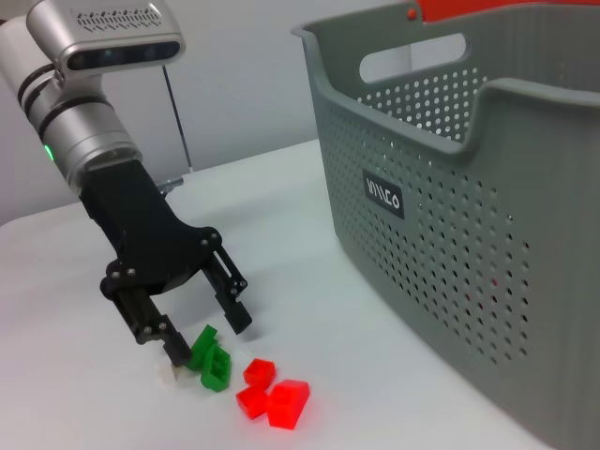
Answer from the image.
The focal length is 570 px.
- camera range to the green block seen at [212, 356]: 39 cm
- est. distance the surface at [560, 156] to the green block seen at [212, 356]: 26 cm
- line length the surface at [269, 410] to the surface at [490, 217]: 18 cm
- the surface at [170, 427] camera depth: 36 cm
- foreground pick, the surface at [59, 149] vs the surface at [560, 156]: the surface at [560, 156]
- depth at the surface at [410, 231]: 35 cm
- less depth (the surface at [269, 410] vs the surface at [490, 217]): the surface at [490, 217]
